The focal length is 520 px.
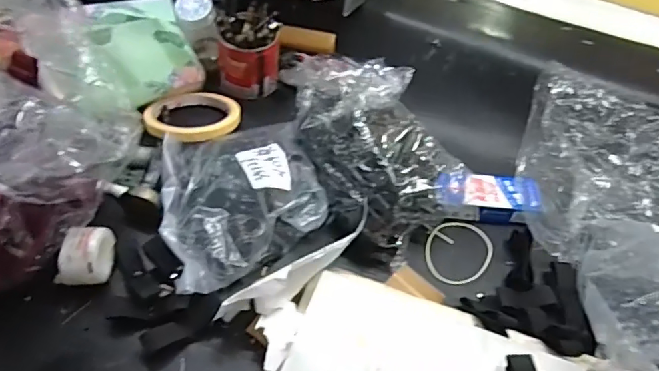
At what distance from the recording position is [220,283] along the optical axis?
0.412 meters

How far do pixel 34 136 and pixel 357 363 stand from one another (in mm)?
250

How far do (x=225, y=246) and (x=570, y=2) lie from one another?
536mm

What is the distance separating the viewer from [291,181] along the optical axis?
1.485 feet

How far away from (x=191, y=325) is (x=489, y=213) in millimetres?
293

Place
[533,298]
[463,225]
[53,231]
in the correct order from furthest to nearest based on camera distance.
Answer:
1. [463,225]
2. [533,298]
3. [53,231]

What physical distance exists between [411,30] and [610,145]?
244 mm

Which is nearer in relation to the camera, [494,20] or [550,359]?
[550,359]

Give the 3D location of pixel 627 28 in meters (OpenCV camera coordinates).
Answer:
(0.361, -0.190, 0.627)

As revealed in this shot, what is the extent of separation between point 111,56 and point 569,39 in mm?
496

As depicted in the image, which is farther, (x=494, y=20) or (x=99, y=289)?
(x=494, y=20)

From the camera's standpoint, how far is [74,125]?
30.7cm

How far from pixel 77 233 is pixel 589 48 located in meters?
0.561

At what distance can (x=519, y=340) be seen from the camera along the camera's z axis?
15.63 inches

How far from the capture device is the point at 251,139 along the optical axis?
1.652 ft

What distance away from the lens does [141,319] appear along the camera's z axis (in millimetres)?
406

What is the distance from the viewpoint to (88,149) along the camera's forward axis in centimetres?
30.8

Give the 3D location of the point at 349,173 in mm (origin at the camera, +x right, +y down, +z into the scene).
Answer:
(18, -10, 452)

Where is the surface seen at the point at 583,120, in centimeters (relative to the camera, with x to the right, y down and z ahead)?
(26.4, -6.8, 53.8)

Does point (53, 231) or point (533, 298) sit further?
point (533, 298)

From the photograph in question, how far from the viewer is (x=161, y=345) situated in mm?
384

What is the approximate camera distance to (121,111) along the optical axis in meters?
0.303

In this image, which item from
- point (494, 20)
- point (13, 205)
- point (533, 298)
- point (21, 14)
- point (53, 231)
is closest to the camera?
point (21, 14)
